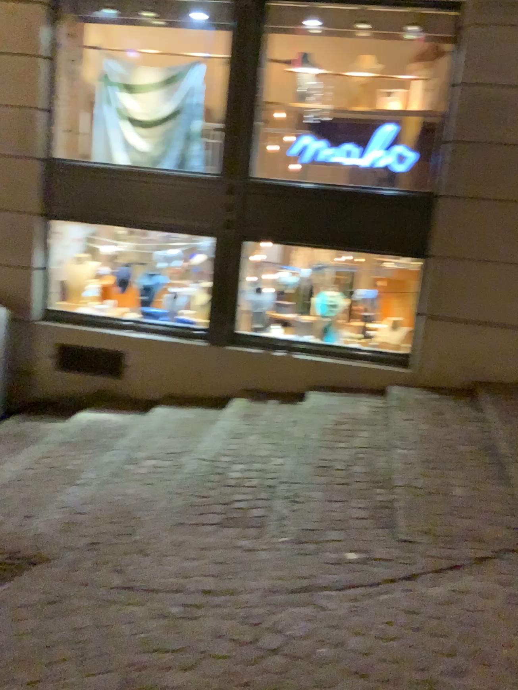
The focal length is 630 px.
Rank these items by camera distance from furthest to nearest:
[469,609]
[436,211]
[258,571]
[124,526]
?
[436,211] → [124,526] → [258,571] → [469,609]

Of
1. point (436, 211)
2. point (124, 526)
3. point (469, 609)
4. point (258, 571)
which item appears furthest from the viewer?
point (436, 211)

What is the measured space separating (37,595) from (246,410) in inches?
100

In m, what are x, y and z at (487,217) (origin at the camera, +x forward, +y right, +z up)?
(4.85, 1.76, 0.99)

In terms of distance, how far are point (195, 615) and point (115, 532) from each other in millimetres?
867

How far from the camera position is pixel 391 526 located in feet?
9.94

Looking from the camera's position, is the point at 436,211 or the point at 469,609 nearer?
the point at 469,609

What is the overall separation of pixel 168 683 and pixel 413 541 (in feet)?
4.34

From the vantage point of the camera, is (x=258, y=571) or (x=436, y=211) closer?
(x=258, y=571)

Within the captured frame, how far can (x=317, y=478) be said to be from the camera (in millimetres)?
3632

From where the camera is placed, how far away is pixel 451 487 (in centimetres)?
338

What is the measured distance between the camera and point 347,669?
2059 millimetres

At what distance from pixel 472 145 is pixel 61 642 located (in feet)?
14.2

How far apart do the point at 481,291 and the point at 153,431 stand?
2.73m

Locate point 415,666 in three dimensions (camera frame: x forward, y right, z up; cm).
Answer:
(206, 51, -104)

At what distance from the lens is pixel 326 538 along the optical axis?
2962mm

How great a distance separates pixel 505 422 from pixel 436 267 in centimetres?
137

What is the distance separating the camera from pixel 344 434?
169 inches

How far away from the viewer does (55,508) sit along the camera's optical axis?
3.44m

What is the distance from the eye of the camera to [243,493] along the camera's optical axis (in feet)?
11.5

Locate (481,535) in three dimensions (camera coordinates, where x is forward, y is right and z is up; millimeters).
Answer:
(2907, 1018, -872)

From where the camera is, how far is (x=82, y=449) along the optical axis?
439 centimetres
